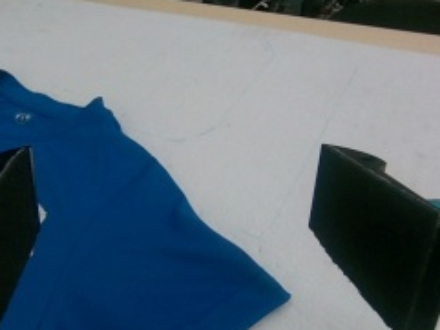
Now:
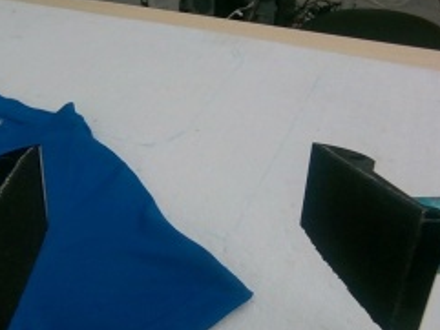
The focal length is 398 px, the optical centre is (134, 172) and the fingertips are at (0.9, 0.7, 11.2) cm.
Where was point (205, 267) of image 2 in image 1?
[239, 267]
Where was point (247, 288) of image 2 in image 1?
[285, 289]
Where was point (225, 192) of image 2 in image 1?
[259, 190]
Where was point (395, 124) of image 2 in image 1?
[439, 120]
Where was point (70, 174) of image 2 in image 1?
[100, 169]
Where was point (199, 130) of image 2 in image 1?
[231, 125]
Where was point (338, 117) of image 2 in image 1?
[377, 112]
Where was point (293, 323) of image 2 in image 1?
[333, 327]
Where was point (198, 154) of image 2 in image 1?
[230, 150]
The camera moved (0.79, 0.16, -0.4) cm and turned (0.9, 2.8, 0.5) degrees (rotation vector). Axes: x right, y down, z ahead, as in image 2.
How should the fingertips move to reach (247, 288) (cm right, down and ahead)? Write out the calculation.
Match in image 1: (285, 289)
Lens distortion: small
With the camera's turn undone = (285, 289) rotated by (-0.9, -2.8, -0.5) degrees = (265, 293)
Shift in x = 265 - 247 = 18 px
Pixels from centre = 265 - 134 = 131 px
Depth = (focal length * move right - pixels from centre * move ahead) / shift = (398 * 0.79 - 131 * (-0.4)) / 18 = (314.42 - (-52.4)) / 18 = 366.82 / 18 = 20.4 cm
Right of the camera = (x - centre x) * depth / focal length = (247 - 134) * 20.4 / 398 = 5.8 cm
Down from the camera = (y - centre y) * depth / focal length = (288 - 172) * 20.4 / 398 = 5.9 cm
From the fingertips = (right, down, depth) - fingertips = (5.8, 5.9, 20.4) - (0.9, 0.7, 11.2) = (4.9, 5.2, 9.2) cm
Between the fingers? no
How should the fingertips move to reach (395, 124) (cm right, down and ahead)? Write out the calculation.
Match in image 1: (439, 120)
Lens distortion: small, but the parallax is too slight for a reliable depth
Depth by eye: about 29.2 cm
Right of the camera: about 19.3 cm
Down from the camera: about -3.5 cm
From the fingertips = (right, down, depth) - fingertips = (19.3, -3.5, 29.2) - (0.9, 0.7, 11.2) = (18.4, -4.2, 18.0) cm
Between the fingers? no
